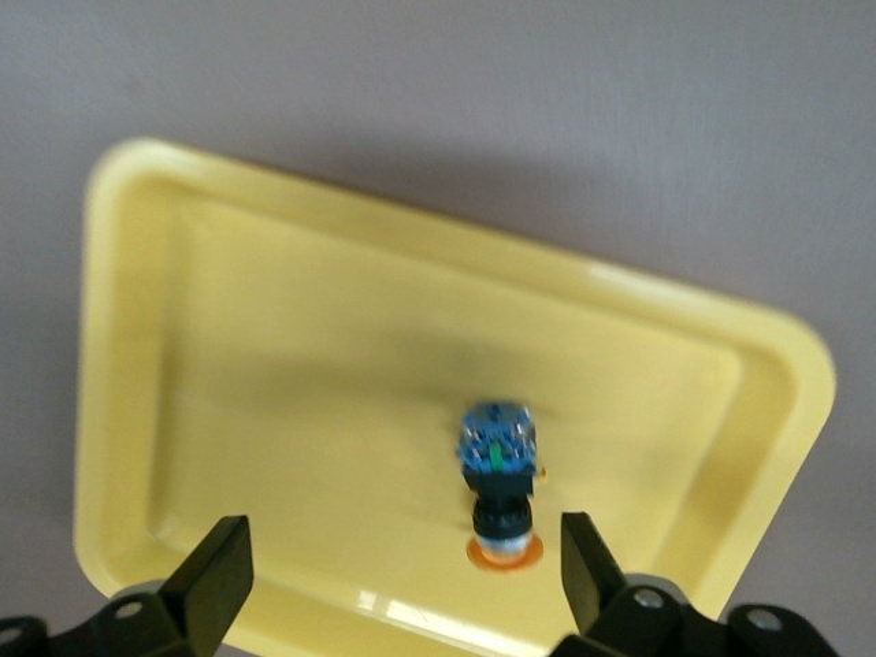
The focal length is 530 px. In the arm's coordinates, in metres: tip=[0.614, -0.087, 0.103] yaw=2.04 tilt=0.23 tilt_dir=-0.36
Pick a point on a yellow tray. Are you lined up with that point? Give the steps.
Yellow tray: pixel (293, 336)
Going straight down, the gripper lands at: (454, 391)
Gap right in the picture ≈ -0.083 m
Gap up in the picture ≈ 0.026 m
Picture right, in the arm's axes = (cos(yaw), sin(yaw)) = (cos(2.04), sin(2.04)) = (-0.452, 0.892)
Picture up, in the arm's axes = (-sin(yaw), cos(yaw)) = (-0.892, -0.452)
Move = gap right × picture right + gap up × picture up = -0.083 × (-0.452, 0.892) + 0.026 × (-0.892, -0.452) = (0.014, -0.086) m
Goal = tip + move = (0.614, -0.087) + (0.014, -0.086) = (0.628, -0.173) m
Length of the move = √(0.014² + (-0.086)²) = 0.087 m
Lined up (within 0.02 m)? 0.087 ≥ 0.02, so no
